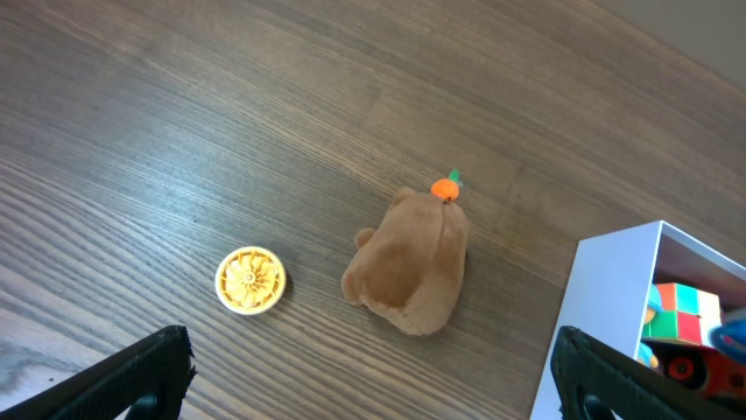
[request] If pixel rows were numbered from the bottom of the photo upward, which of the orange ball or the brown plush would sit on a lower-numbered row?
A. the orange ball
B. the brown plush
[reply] B.
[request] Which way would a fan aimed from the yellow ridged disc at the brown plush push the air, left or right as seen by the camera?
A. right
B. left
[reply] A.
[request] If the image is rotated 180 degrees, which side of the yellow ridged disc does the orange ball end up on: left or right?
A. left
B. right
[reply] A.
